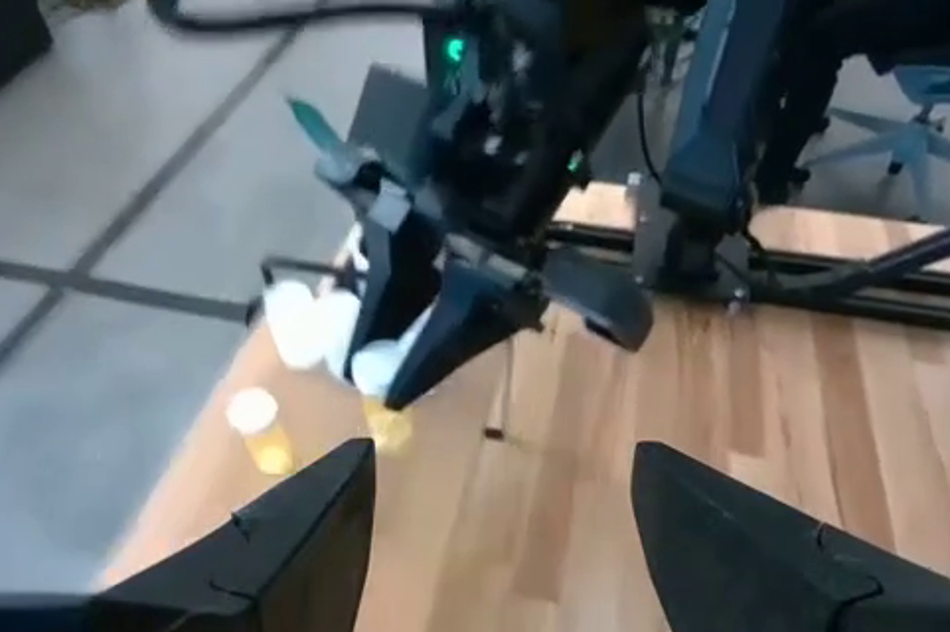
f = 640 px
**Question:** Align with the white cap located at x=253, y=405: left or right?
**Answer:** left

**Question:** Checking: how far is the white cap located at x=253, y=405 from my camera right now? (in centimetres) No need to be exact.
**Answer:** 38 cm

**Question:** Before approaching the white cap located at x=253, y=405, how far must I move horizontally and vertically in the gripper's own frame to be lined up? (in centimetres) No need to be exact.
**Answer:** left 13 cm, down 10 cm

